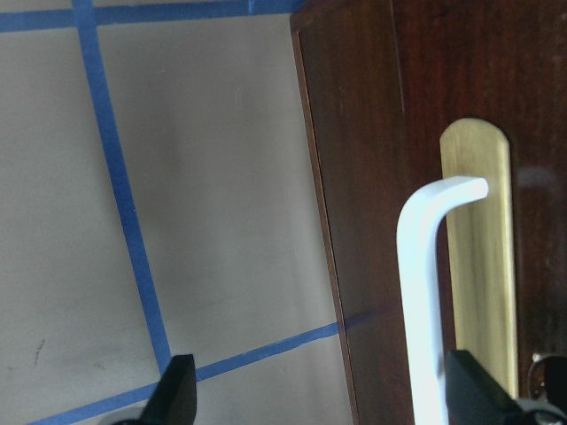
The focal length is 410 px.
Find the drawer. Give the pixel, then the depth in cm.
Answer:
(364,247), 25.3 cm

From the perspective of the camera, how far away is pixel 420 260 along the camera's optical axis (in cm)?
14.2

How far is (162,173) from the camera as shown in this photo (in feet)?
0.862

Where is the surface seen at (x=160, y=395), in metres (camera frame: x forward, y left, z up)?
(0.117, 0.036, -0.052)

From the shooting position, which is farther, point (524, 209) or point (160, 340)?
point (160, 340)

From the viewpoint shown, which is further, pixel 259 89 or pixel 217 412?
pixel 217 412

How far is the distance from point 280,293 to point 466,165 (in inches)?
7.35

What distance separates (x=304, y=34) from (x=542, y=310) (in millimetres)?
203

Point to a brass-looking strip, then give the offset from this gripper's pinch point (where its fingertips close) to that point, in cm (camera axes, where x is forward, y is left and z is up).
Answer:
(478,266), offset (-0.4, -6.1, 3.8)

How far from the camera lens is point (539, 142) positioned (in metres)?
0.126

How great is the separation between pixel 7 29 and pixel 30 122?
50 millimetres

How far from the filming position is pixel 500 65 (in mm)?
133

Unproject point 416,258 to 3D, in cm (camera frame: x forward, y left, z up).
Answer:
(14.2, -4.5, -1.5)

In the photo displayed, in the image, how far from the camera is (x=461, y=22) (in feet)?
0.472

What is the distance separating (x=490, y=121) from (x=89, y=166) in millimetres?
216

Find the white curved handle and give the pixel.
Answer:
[418, 293]

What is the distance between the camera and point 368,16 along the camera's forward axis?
0.192m

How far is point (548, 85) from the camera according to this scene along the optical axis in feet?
0.393

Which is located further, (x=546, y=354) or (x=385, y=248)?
(x=385, y=248)

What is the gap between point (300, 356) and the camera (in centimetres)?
32.0
